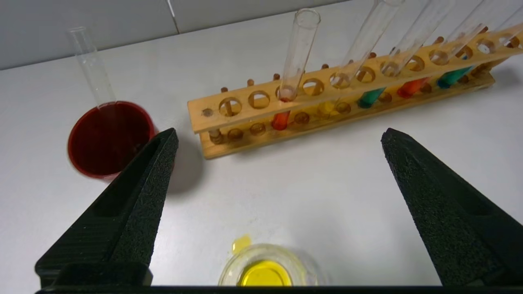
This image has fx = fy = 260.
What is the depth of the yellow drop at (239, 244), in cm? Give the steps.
Physical span ≈ 2.6 cm
Edges: (231, 250), (250, 237)
Span in the image = √((250 − 231)² + (250 − 237)²) = 23 px
Depth = focal length × physical span / span in the image = 260 × 2.6 / 23 = 29.4 cm
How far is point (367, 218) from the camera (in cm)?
31.2
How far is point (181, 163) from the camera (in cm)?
33.7
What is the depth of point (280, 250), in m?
0.29
